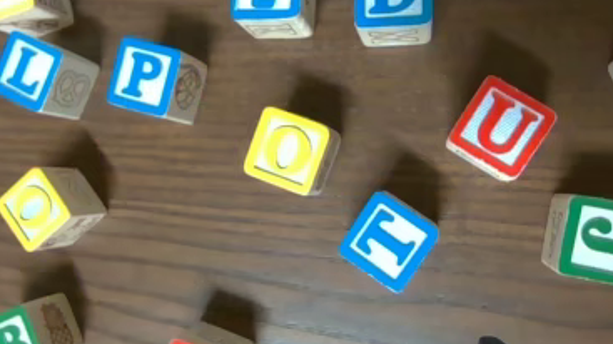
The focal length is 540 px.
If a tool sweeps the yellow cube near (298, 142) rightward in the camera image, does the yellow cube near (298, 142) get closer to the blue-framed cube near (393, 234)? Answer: Yes
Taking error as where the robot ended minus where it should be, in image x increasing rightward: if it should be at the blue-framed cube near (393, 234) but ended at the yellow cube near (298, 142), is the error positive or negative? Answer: Negative
